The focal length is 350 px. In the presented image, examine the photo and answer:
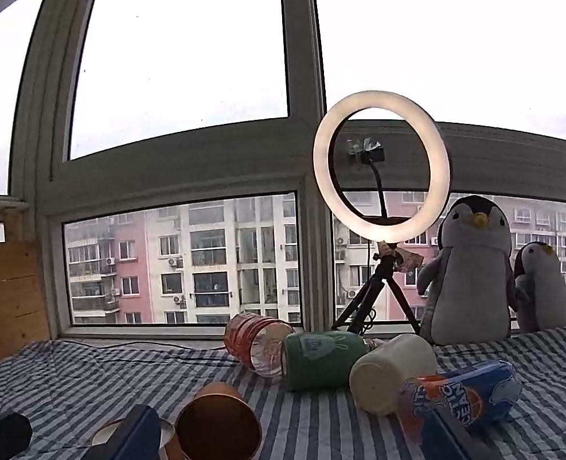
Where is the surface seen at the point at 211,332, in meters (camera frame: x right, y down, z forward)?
(-0.159, 0.223, 0.751)

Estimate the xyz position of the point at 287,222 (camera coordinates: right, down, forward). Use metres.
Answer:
(0.010, -0.016, 0.774)

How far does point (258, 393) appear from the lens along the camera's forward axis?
421mm

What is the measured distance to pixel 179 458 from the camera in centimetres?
16.7

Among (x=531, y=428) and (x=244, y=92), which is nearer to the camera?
(x=531, y=428)

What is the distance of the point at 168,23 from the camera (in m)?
0.799

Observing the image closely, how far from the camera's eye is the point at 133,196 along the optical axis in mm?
770

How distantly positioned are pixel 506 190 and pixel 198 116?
2.259ft

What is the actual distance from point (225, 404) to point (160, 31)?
35.84 inches

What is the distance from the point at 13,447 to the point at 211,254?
701 millimetres

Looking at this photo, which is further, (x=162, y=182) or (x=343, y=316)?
(x=162, y=182)

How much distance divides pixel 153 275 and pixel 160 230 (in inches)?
4.33

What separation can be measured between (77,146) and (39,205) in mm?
188

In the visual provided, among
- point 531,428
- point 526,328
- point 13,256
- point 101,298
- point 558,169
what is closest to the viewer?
point 531,428

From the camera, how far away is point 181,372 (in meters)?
0.499

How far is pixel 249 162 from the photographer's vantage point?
0.724 metres

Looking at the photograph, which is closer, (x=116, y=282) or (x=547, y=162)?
(x=547, y=162)

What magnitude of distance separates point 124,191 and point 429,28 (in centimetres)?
83.2

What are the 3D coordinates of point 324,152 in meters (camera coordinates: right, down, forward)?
(0.073, -0.142, 0.635)

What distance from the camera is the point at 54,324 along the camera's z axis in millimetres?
792

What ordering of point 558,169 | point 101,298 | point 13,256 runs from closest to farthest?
point 558,169
point 13,256
point 101,298

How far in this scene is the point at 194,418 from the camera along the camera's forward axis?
0.283 m

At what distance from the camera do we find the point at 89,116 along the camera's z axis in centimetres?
82.2
